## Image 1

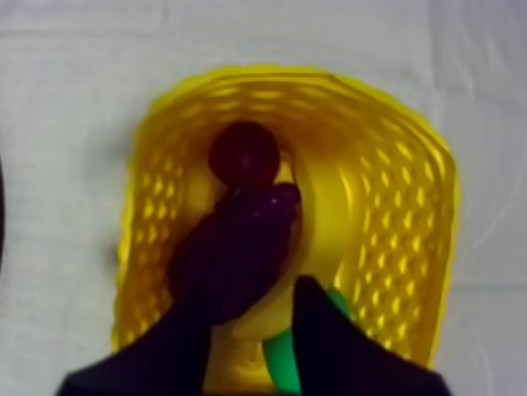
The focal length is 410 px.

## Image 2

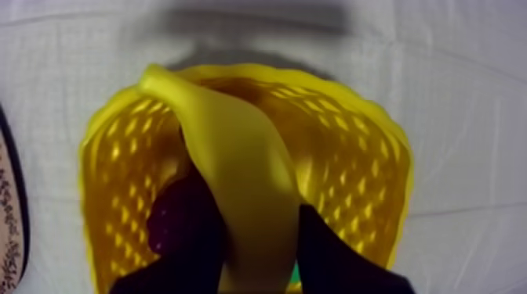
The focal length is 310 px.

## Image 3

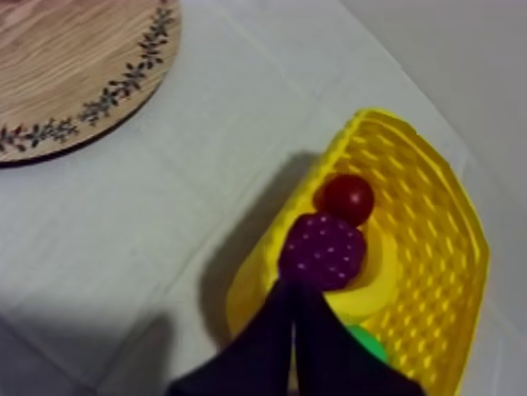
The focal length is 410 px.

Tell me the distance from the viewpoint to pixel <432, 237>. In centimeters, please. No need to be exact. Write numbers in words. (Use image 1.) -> twenty-three centimetres
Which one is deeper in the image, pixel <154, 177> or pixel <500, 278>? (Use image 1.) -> pixel <500, 278>
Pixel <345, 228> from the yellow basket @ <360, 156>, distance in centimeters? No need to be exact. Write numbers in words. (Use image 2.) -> six centimetres
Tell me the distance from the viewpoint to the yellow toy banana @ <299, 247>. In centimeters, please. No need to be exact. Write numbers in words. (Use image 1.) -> twenty-nine centimetres
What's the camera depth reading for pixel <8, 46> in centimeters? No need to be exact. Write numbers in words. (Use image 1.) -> twenty-seven centimetres
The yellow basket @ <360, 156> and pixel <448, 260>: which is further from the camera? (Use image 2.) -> pixel <448, 260>
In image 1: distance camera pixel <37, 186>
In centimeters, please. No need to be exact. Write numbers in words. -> twenty-seven centimetres
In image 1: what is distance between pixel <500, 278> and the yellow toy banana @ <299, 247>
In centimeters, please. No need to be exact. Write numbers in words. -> twenty centimetres
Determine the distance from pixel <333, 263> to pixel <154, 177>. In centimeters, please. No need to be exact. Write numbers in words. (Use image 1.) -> fifteen centimetres
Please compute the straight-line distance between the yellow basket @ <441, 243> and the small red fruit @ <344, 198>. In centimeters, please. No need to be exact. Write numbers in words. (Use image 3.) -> ten centimetres
